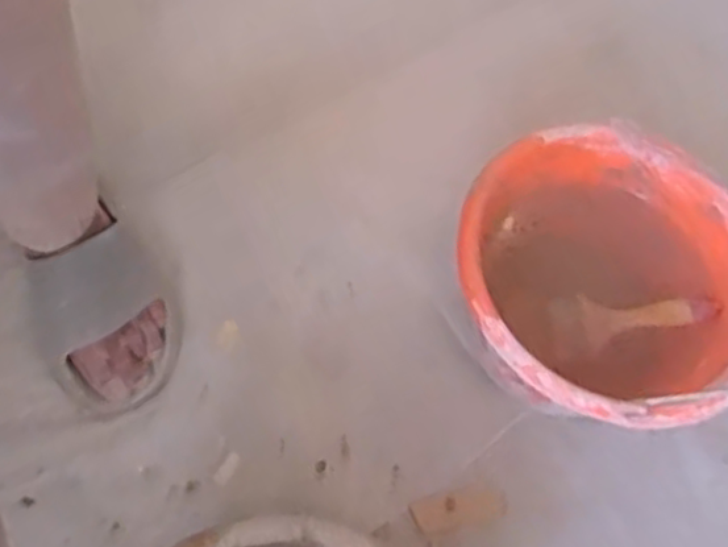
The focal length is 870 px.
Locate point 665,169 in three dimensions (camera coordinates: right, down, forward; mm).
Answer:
(247, -88, 755)

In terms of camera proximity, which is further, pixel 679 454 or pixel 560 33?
pixel 560 33

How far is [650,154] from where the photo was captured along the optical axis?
748 mm

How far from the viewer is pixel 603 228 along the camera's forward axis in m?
0.778

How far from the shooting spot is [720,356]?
70.6cm

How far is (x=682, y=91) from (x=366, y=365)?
0.444 meters

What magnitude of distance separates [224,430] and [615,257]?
14.33 inches

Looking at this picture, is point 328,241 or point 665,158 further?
point 328,241

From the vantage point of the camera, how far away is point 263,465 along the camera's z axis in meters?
0.753

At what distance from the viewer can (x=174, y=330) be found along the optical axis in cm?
77.4

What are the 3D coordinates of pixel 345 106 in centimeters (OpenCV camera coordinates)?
(-2.1, -17.7, 91.5)

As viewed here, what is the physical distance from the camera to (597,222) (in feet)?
2.563

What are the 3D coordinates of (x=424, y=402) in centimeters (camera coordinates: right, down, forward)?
(5.1, 11.3, 79.8)

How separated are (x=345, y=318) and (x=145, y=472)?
0.223 metres

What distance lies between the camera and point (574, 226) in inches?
30.89

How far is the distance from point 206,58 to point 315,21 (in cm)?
14.3

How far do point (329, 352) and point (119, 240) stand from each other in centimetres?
21.5

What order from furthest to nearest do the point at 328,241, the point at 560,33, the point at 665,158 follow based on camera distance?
the point at 560,33, the point at 328,241, the point at 665,158

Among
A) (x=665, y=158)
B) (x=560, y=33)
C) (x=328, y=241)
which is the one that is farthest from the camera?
(x=560, y=33)

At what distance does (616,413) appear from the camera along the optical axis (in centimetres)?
64.3

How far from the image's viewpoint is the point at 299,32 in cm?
94.7

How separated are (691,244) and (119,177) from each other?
0.504 metres

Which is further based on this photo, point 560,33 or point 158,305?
point 560,33
